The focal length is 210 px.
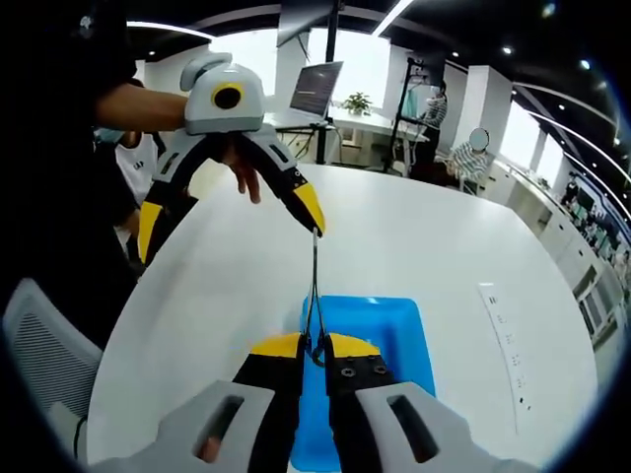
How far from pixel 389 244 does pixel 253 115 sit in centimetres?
29.9

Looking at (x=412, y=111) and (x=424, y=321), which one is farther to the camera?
(x=412, y=111)

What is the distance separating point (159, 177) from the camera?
0.430ft

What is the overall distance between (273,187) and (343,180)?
15.49 inches

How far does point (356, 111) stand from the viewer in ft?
8.065

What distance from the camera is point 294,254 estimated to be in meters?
0.318

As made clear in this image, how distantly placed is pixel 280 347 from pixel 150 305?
24.9cm

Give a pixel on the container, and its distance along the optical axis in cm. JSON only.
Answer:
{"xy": [390, 335], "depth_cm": 21.9}

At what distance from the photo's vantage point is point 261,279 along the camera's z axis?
27.6 centimetres

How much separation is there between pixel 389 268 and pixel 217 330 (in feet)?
0.859

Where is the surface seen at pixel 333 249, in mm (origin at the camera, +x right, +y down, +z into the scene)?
(28, 14, 335)

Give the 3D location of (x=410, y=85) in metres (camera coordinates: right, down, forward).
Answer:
(0.785, -1.300, 1.242)

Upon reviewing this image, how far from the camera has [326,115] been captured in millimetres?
654

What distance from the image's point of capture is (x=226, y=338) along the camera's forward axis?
0.203 meters

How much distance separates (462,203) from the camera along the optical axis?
561 millimetres

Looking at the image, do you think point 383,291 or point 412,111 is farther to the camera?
point 412,111

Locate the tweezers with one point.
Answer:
(315, 282)

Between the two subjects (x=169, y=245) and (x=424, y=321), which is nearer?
(x=424, y=321)

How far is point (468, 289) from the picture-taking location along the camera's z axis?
0.942ft
